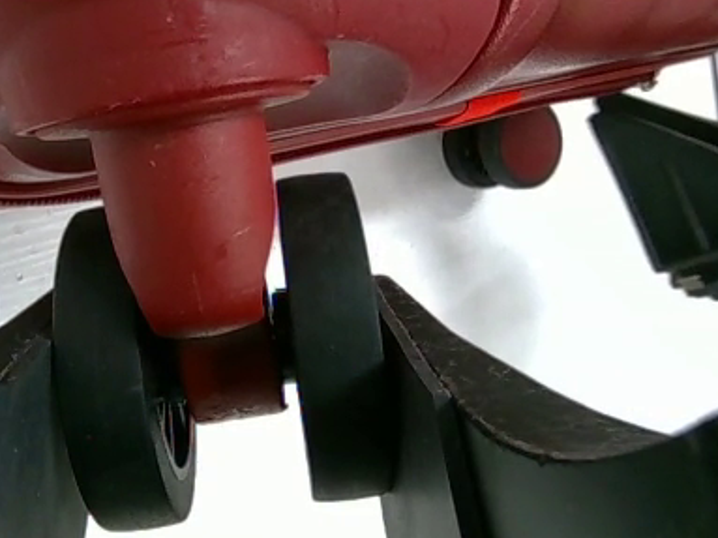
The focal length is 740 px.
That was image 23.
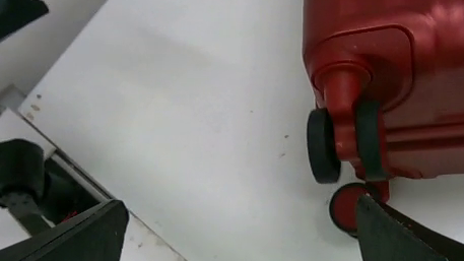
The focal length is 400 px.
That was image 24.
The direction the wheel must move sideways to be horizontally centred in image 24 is left.
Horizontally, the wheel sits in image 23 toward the left.
